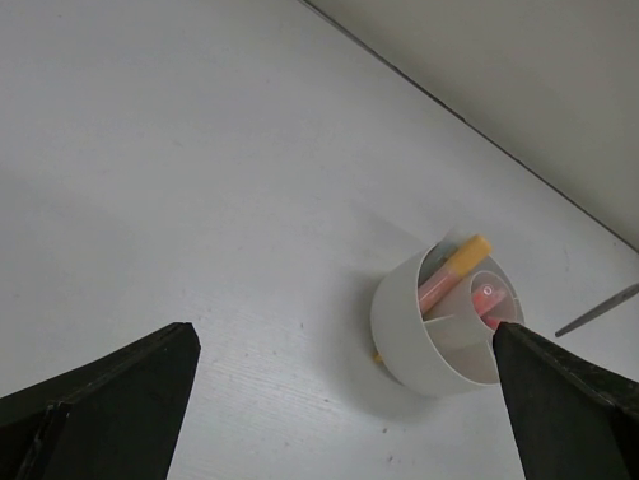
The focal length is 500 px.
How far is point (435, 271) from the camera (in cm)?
47.4
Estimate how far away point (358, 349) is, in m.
0.50
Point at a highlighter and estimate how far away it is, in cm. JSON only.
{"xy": [476, 248], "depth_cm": 46.0}
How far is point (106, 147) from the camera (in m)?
0.42
